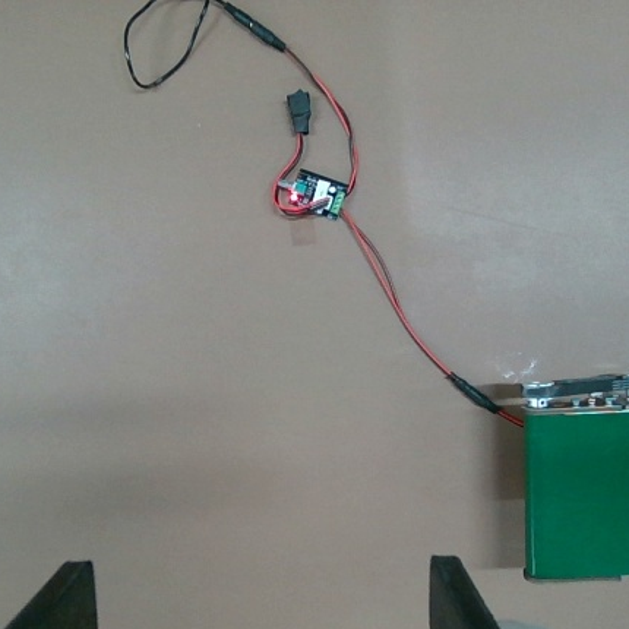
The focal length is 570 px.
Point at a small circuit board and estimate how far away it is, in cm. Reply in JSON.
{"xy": [312, 189], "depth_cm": 53.5}
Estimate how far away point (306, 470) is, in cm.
57.0
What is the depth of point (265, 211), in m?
0.547
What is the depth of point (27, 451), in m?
0.576
